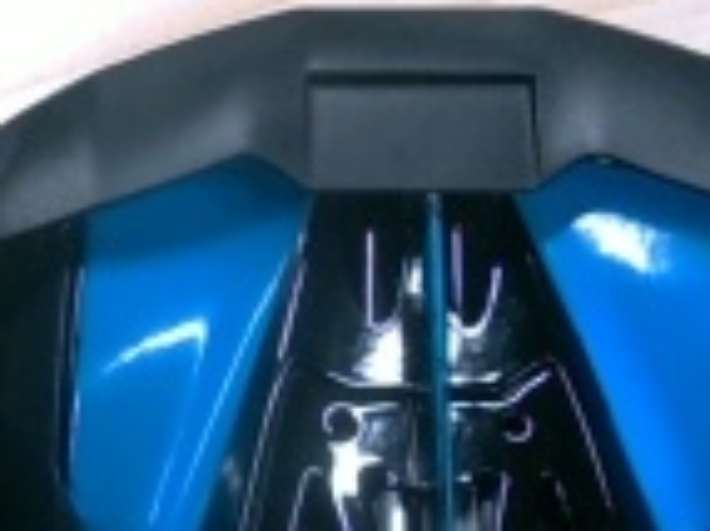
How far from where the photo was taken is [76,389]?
0.074 m

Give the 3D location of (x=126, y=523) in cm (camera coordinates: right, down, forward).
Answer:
(-1.6, 1.8, 7.3)

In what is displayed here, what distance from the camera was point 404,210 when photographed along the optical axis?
75 mm

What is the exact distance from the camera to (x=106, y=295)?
2.91 inches

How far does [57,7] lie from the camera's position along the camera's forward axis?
20.3 cm

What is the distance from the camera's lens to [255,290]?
7.4 cm

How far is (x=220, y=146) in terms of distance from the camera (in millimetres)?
72

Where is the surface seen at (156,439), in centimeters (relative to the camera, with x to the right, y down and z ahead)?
(-1.4, 1.2, 7.3)

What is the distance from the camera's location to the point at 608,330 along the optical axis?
2.86 inches

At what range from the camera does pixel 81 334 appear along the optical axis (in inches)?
2.91

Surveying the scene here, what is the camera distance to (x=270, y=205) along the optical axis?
0.244 ft

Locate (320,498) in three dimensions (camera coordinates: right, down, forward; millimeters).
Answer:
(-2, 16, 73)
